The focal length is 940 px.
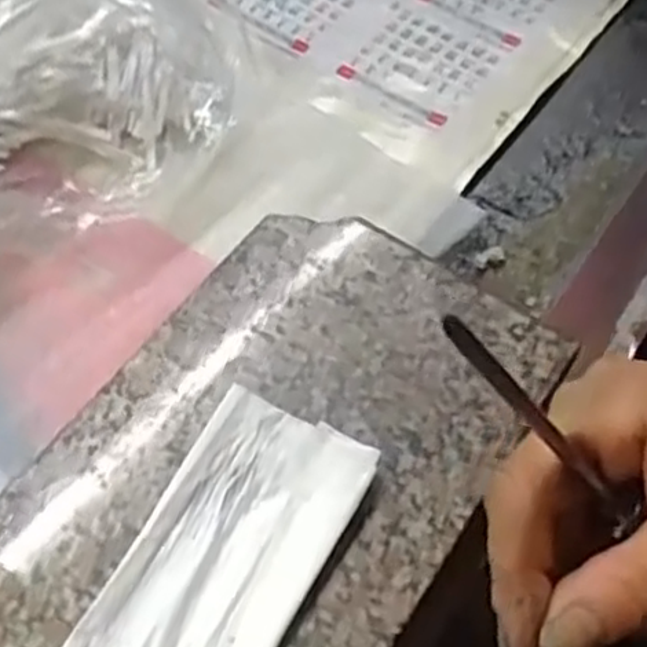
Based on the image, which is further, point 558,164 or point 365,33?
point 365,33

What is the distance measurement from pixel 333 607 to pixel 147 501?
2.76 inches

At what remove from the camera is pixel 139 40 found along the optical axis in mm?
442

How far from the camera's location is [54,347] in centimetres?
37.7

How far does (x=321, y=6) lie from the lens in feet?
1.63

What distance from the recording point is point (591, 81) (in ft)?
1.52

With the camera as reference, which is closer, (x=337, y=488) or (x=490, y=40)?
(x=337, y=488)

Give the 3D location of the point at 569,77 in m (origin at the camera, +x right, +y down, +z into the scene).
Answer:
(0.120, -0.120, 0.463)

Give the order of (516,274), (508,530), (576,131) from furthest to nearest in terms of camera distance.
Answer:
(576,131) → (516,274) → (508,530)

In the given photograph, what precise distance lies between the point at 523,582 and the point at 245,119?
10.13 inches

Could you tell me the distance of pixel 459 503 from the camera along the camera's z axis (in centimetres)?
31.4

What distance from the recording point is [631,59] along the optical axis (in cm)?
47.8

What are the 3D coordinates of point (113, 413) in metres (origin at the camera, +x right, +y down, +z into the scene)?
(-0.073, 0.032, 0.330)

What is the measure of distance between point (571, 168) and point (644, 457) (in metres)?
0.22

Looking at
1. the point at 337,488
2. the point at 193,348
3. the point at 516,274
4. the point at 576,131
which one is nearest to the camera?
the point at 337,488

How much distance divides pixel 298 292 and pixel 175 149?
0.10 metres

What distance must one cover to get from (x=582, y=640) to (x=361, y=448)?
3.97 inches

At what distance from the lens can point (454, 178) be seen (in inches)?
16.85

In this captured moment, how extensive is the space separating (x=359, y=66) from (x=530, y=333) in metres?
0.19

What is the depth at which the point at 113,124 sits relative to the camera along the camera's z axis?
1.410 ft

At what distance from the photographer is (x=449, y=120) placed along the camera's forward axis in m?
0.45

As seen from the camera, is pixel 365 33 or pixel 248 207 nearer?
pixel 248 207

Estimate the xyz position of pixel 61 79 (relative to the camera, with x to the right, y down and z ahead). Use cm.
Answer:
(-11.7, -10.9, 42.1)
